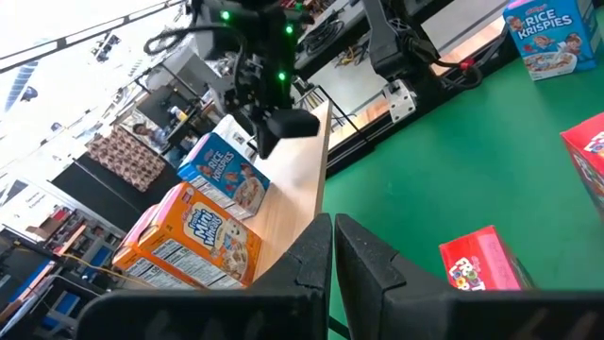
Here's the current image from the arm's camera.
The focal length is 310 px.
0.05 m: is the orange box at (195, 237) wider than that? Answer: Yes
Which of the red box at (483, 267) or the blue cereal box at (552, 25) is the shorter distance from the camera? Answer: The red box
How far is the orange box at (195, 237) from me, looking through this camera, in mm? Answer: Roughly 313 mm
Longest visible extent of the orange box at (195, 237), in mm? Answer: Roughly 126 mm
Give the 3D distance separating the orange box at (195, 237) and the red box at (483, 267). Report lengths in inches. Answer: Roughly 10.1 in
